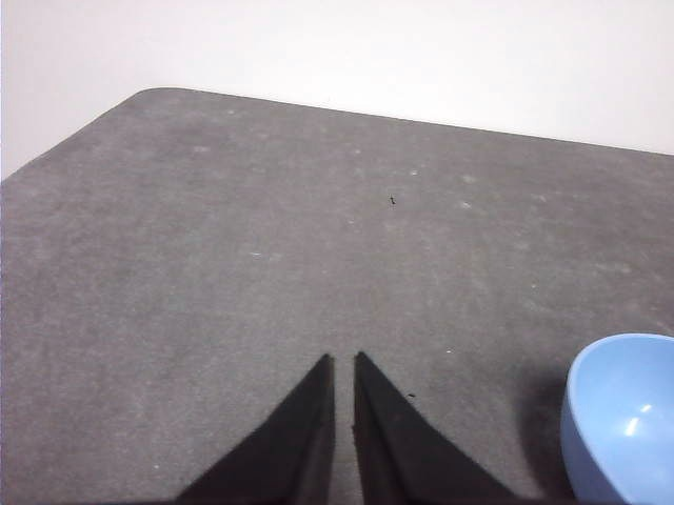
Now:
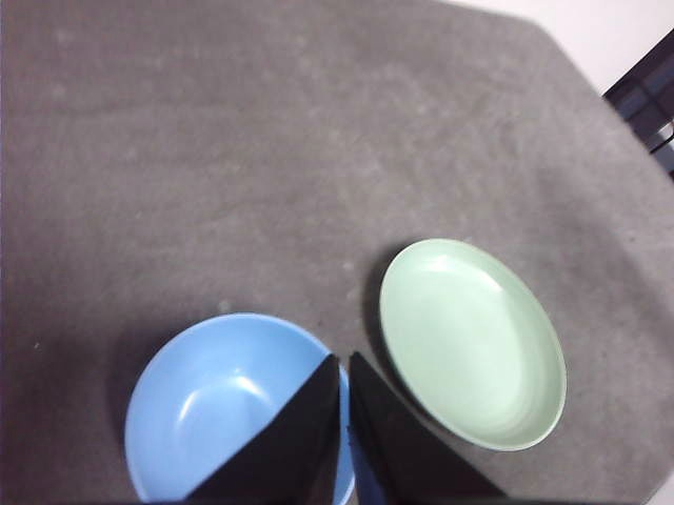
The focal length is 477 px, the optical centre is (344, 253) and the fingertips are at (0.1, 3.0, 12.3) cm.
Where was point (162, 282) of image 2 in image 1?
[562, 338]
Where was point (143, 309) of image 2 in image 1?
[545, 354]
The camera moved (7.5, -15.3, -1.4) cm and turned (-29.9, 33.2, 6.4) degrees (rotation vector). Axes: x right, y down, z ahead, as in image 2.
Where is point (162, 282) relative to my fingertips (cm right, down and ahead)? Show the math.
In image 1: (562, 338)
Lens distortion: small
Without the rotation = (562, 338) rotated by (29.9, -33.2, -6.4) degrees = (263, 69)
Shift in y = 69 - 282 = -213 px
Pixels from centre = 69 - 253 = -184 px
Depth = (focal length · move down - pixels from centre · move ahead) / shift = (477 · (-15.3) - (-184) · (-1.4)) / (-213) = (-7298.1 - 257.6) / (-213) = -7555.7 / (-213) = 35.5 cm
Right of the camera = (x - centre x) · depth / focal length = (162 - 344) · 35.5 / 477 = -13.5 cm
Down from the camera = (y - centre y) · depth / focal length = (282 - 253) · 35.5 / 477 = 2.2 cm
From the fingertips = (right, down, depth) - fingertips = (-13.5, 2.2, 35.5) - (0.1, 3.0, 12.3) = (-13.6, -0.8, 23.2) cm
Between the fingers? no
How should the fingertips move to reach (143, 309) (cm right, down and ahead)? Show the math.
In image 1: (545, 354)
Lens distortion: small
Without the rotation = (545, 354) rotated by (29.9, -33.2, -6.4) degrees = (248, 86)
Shift in y = 86 - 309 = -223 px
Pixels from centre = 86 - 253 = -167 px
Depth = (focal length · move down - pixels from centre · move ahead) / shift = (477 · (-15.3) - (-167) · (-1.4)) / (-223) = (-7298.1 - 233.8) / (-223) = -7531.9 / (-223) = 33.8 cm
Right of the camera = (x - centre x) · depth / focal length = (143 - 344) · 33.8 / 477 = -14.2 cm
Down from the camera = (y - centre y) · depth / focal length = (309 - 253) · 33.8 / 477 = 4.0 cm
From the fingertips = (right, down, depth) - fingertips = (-14.2, 4.0, 33.8) - (0.1, 3.0, 12.3) = (-14.3, 1.0, 21.5) cm
Between the fingers? no
